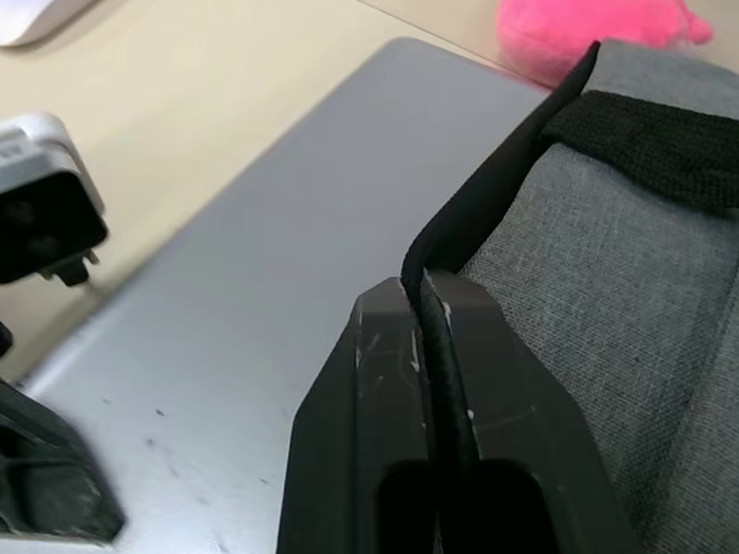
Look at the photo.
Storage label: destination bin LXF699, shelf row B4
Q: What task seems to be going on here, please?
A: Gripping a grey fabric item
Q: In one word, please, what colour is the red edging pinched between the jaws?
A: Black
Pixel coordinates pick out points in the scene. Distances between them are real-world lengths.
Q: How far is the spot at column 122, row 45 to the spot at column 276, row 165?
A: 22.9 cm
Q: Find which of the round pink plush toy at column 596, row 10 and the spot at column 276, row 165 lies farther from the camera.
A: The round pink plush toy at column 596, row 10
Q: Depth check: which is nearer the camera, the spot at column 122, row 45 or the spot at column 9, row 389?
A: The spot at column 9, row 389
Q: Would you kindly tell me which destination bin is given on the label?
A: Bin LXF699
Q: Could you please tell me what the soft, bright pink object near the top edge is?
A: It is a plush toy.
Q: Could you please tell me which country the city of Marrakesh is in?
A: Marrakesh is in Morocco.
